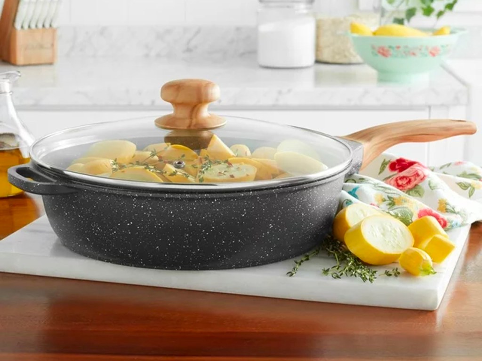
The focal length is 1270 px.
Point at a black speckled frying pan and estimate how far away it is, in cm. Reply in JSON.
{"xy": [204, 207], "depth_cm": 110.9}
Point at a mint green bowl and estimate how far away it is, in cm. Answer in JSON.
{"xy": [405, 54], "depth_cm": 228.0}
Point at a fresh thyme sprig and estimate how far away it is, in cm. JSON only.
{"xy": [342, 262], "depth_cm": 117.5}
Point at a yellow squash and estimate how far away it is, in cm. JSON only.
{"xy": [378, 239], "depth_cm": 115.5}
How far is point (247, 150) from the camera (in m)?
1.227
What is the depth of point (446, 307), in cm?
111.6
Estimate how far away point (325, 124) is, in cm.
228.2
